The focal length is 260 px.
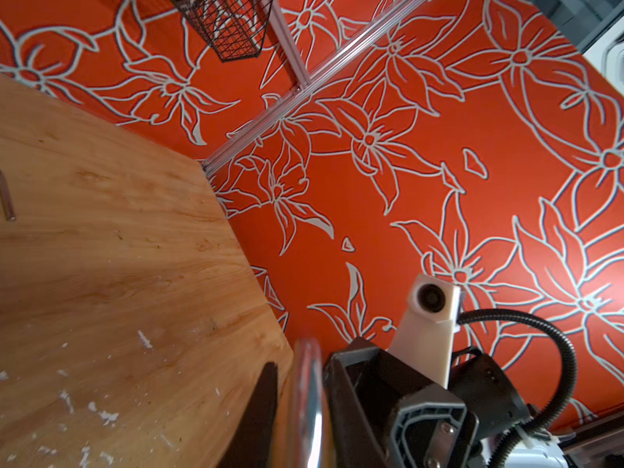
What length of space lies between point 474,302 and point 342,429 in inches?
28.31

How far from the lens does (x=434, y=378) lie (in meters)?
0.209

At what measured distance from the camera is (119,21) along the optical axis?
40.5 cm

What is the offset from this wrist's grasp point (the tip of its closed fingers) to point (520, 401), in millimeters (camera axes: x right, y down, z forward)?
(186, 88, 146)

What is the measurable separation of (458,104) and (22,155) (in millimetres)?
861

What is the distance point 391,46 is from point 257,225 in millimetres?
612

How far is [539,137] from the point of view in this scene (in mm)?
633

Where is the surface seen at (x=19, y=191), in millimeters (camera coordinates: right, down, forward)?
(-356, -48, 300)

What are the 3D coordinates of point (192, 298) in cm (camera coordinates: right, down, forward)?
(-21.7, 10.9, 46.9)

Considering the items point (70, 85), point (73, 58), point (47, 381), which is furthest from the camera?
point (70, 85)

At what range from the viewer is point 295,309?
77.7 centimetres

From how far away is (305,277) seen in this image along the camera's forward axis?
772mm

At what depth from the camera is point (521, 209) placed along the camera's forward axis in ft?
2.103

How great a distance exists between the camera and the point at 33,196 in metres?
0.311

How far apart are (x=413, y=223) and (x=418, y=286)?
1.648ft

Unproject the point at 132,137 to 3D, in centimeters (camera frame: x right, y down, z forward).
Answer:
(-39.3, -19.7, 54.6)

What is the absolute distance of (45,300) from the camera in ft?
0.890

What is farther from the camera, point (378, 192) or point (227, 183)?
point (227, 183)

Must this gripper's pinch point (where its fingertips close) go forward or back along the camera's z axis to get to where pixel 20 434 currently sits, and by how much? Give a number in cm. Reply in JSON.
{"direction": "forward", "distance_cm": 11.8}

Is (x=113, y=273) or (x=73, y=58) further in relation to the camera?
(x=73, y=58)

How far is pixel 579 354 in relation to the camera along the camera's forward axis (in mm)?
612

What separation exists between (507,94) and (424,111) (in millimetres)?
185

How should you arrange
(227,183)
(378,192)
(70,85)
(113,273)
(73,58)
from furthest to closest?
(227,183) → (378,192) → (70,85) → (73,58) → (113,273)

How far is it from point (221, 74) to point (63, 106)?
0.310 meters

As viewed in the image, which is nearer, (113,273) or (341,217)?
(113,273)

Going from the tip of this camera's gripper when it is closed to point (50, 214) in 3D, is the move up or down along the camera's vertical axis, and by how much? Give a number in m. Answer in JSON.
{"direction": "up", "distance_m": 0.071}

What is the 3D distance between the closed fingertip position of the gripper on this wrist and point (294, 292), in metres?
0.694
